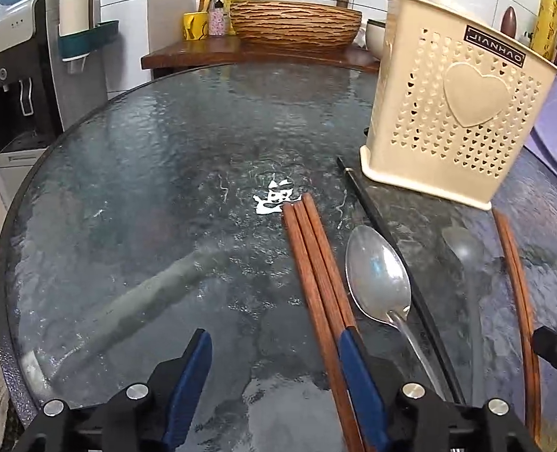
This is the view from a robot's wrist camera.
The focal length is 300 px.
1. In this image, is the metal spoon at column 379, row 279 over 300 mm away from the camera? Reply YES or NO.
NO
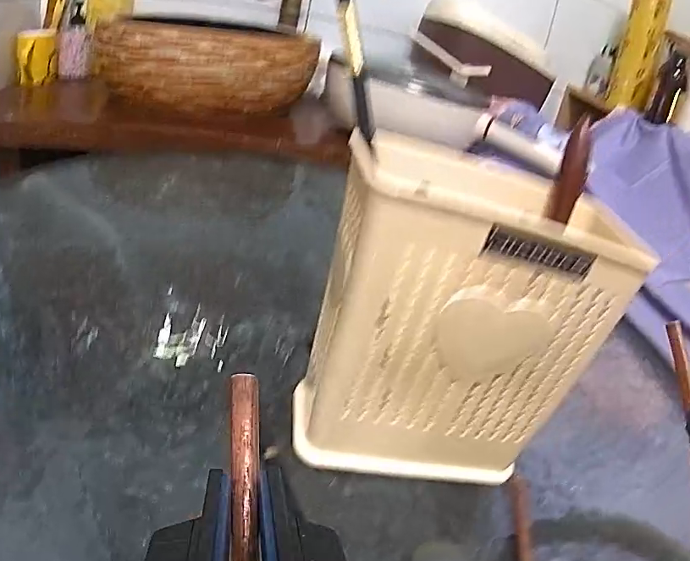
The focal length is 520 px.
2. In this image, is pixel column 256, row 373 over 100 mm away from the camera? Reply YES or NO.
YES
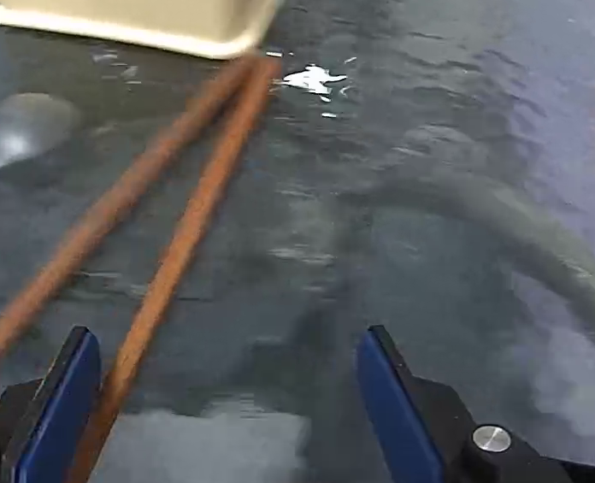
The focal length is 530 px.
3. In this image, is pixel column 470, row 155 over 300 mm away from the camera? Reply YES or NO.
NO
